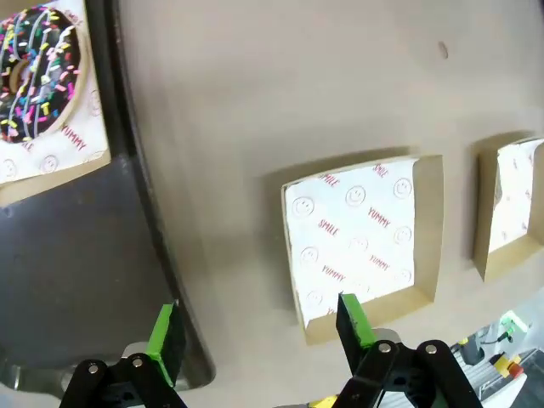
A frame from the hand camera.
Q1. Which one is less deep in the scene, the spot at 15,184 or the spot at 362,353?
A1. That's the spot at 362,353.

Q2. Between the spot at 389,83 and the spot at 76,136, which is at greater depth?
A2. The spot at 389,83, I'd say.

Q3. The spot at 297,344 is how far from the camera?
A3. The spot at 297,344 sits about 27.3 cm away.

Q4. What is the range offset of the spot at 523,190 behind the spot at 383,25?
A4. Looks like 7.6 cm.

